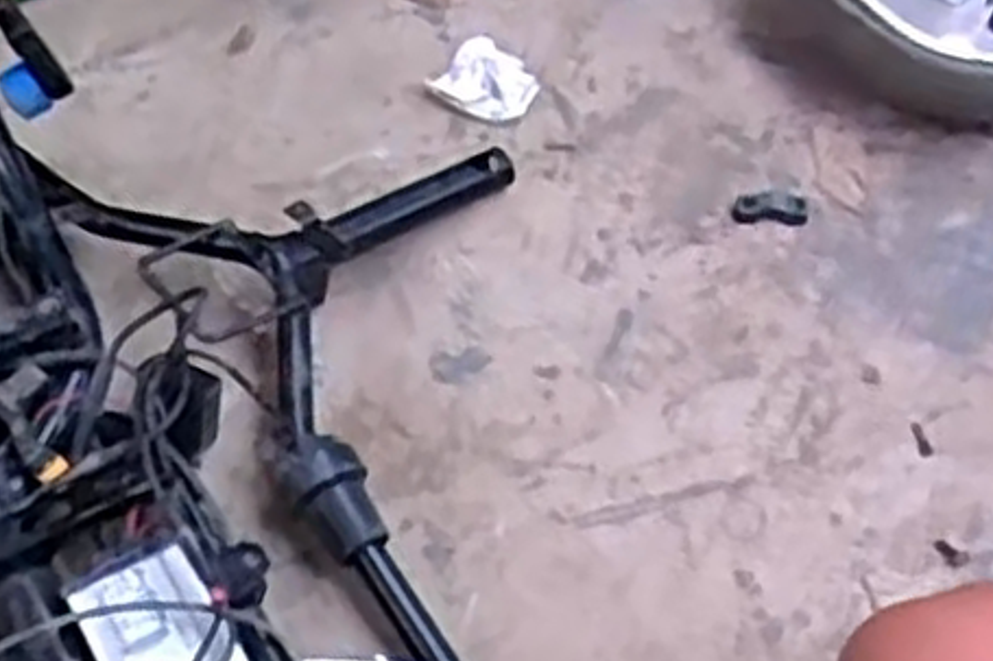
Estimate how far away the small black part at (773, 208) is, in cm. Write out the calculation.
Endpoints: (730, 207), (808, 212)
Physical size ≈ 5.5 cm
Apparent size = √((808 − 730)² + (212 − 207)²) = 78 px
Focal length ≈ 1430 px
Distance from the camera = focal length × physical size / apparent size = 1430 × 5.5 / 78 = 100.8 cm
